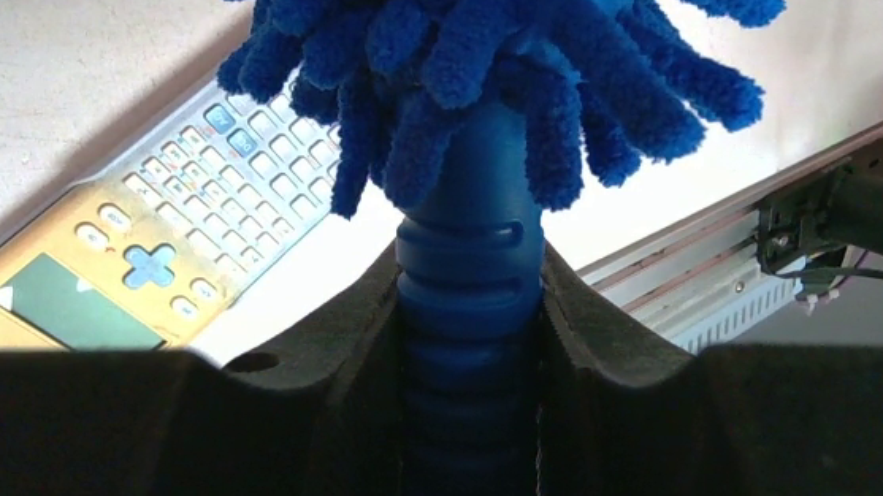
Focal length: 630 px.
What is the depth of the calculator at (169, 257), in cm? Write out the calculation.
Actual size ≈ 7.5 cm
Endpoints: (98, 172), (217, 315)
Size in the image = √((217 - 98)² + (315 - 172)²) = 186 px
Depth = focal length · actual size / size in the image = 630 · 7.5 / 186 = 25.4 cm
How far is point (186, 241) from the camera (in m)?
0.25
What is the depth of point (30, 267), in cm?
22.0
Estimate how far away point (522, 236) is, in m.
0.10
